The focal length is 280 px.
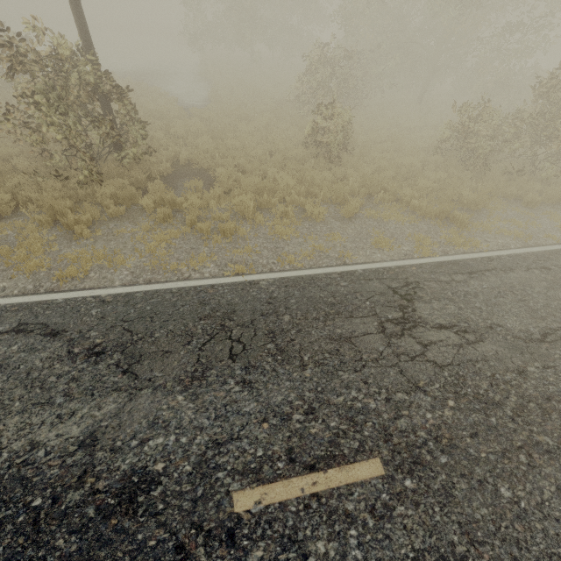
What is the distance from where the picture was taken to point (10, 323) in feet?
15.0

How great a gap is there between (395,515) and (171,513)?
239 centimetres

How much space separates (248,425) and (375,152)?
451 inches

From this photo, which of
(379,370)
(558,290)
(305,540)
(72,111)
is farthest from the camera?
(72,111)

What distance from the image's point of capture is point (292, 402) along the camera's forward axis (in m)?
3.85

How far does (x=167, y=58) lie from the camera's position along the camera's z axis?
31719mm

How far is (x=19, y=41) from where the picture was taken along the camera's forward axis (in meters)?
6.09

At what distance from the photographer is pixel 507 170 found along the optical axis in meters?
11.1

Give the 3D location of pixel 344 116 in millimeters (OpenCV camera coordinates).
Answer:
(2367, -6038, 10305)

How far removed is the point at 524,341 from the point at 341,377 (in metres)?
3.45

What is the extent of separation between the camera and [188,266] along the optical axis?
6.12 metres

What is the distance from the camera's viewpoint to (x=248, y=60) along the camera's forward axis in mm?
29531

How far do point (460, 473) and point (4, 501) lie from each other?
503 centimetres

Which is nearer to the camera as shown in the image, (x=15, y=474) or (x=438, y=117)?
(x=15, y=474)

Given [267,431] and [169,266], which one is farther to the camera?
[169,266]

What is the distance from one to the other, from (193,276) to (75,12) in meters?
7.31

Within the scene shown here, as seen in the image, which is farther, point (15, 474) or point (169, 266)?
point (169, 266)

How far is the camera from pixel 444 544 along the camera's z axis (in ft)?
9.49

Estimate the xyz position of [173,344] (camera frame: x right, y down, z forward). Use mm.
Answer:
(-1685, 1005, 4438)

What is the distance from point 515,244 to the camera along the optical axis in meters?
7.56

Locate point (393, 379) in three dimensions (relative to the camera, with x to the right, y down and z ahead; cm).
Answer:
(168, 149, 420)

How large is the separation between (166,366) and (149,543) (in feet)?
6.39

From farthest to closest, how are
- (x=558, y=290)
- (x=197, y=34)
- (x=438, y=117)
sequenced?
(x=197, y=34) > (x=438, y=117) > (x=558, y=290)
